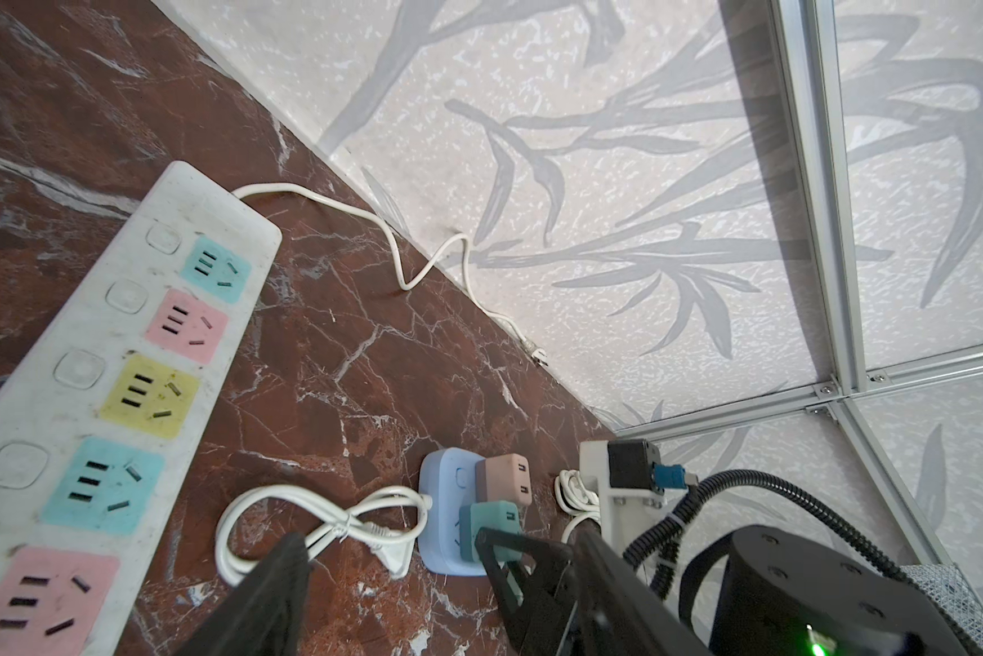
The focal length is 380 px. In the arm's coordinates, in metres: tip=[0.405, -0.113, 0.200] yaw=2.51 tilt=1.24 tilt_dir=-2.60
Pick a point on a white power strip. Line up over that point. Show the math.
White power strip: at (36, 421)
Going straight down, the gripper lands at: (166, 588)
Offset right in the picture ≈ -0.078 m
Offset up in the picture ≈ 0.054 m
Picture right, in the arm's axes = (cos(yaw), sin(yaw)) = (cos(2.51), sin(2.51)) = (-0.807, 0.590)
Picture up, in the arm's axes = (-sin(yaw), cos(yaw)) = (-0.590, -0.807)
Move = offset right × picture right + offset up × picture up = -0.078 × (-0.807, 0.590) + 0.054 × (-0.590, -0.807) = (0.031, -0.090) m
New position = tip + move = (0.405, -0.113) + (0.031, -0.090) = (0.436, -0.203) m
Length of the move = √(0.031² + (-0.090)²) = 0.095 m
Lined up before the move (within 0.02 m)? 0.095 ≥ 0.02, so no
